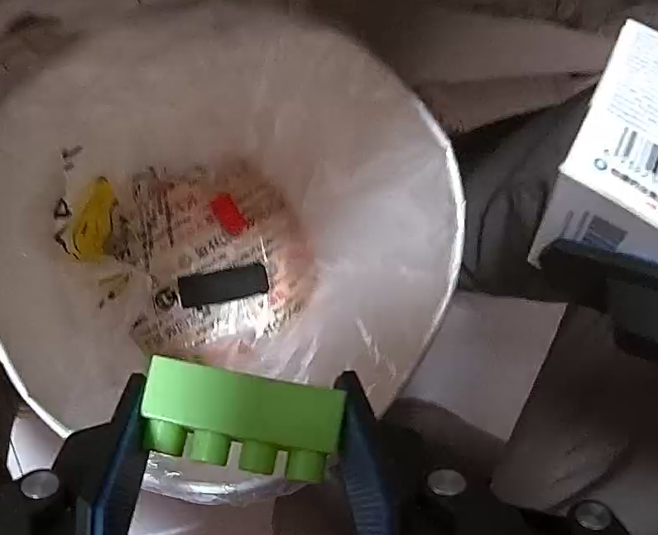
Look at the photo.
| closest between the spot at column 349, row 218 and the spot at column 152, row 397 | The spot at column 152, row 397. |
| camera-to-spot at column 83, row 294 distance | 0.323 m. |
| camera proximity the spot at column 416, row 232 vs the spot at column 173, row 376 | The spot at column 173, row 376. |
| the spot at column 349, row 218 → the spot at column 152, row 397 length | 0.302 m. |
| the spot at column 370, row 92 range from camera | 0.271 m. |
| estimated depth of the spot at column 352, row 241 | 0.391 m. |
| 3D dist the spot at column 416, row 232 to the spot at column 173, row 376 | 0.220 m. |
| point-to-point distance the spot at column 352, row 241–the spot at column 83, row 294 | 0.203 m. |
